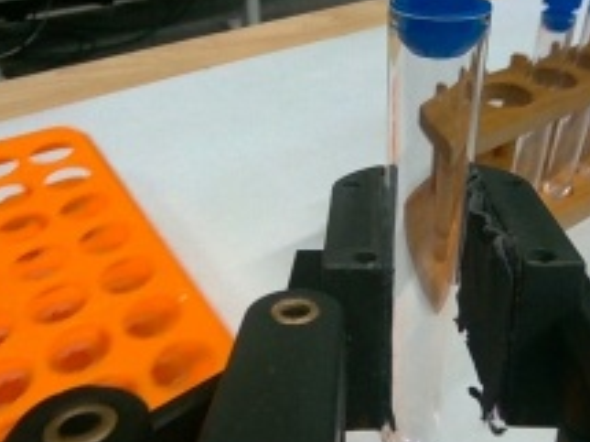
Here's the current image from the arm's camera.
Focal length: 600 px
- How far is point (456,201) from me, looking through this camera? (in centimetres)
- Approx. 7.8cm
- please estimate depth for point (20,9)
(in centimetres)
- Approx. 202.4cm
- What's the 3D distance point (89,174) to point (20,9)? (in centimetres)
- Approx. 204.8cm
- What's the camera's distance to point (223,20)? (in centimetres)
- Approx. 208.3cm
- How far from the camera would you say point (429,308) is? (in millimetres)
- Approx. 86mm
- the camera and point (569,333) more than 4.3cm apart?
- Yes
